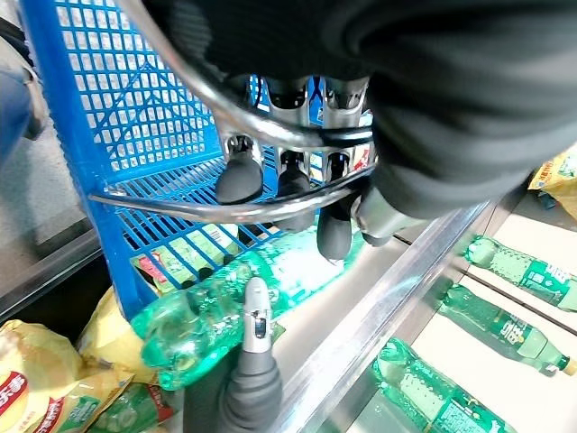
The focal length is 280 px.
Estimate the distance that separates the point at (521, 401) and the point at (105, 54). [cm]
It's about 77.4 cm.

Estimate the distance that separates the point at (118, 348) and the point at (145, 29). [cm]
It's about 52.6 cm.

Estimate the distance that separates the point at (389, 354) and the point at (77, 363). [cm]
It's about 47.9 cm.

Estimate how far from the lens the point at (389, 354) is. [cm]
The camera is 41.4 cm from the point at (389, 354).

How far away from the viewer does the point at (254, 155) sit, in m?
0.129 m from the camera.

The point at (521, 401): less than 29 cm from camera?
no

